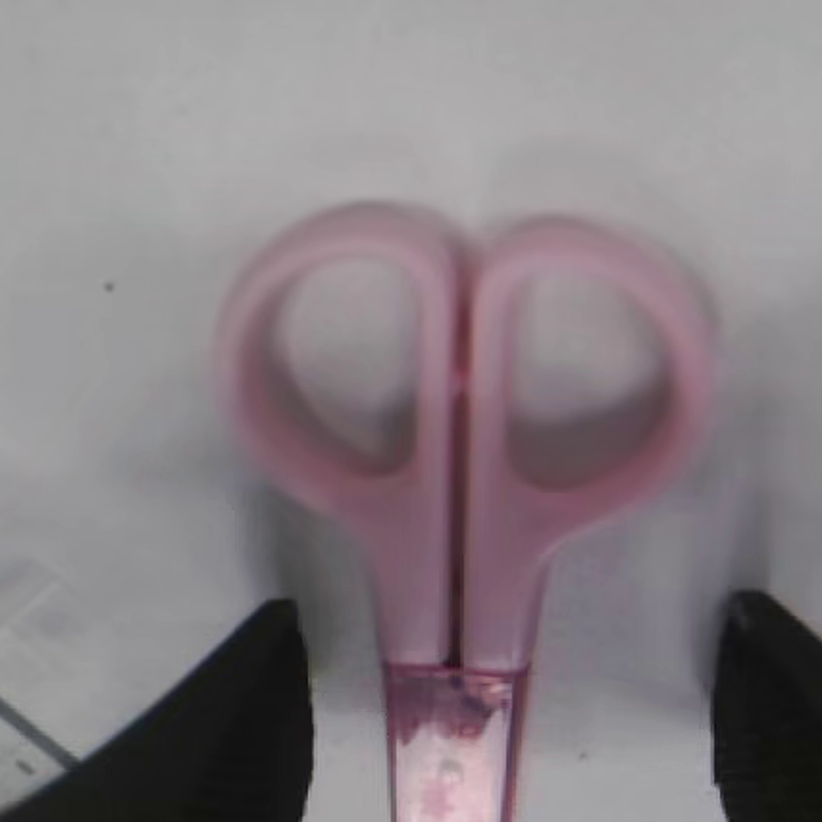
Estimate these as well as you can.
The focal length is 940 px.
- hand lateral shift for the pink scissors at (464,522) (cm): 0.5 to the left
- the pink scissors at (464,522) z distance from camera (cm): 11.3
